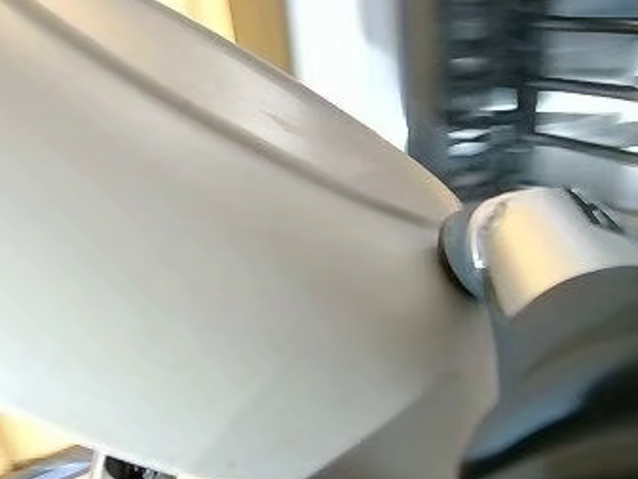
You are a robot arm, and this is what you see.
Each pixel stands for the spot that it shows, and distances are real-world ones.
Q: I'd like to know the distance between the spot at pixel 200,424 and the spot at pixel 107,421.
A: 1.2 cm
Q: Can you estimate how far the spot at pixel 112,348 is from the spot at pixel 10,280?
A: 1.5 cm
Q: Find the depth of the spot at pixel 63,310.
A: 7.2 cm
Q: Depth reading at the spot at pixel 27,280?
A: 7.2 cm
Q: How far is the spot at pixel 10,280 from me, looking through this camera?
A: 7.1 cm
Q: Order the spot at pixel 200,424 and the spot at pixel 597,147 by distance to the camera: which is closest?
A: The spot at pixel 200,424
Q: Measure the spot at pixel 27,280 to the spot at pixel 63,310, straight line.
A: 0.6 cm
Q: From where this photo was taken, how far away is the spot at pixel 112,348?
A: 7.3 cm
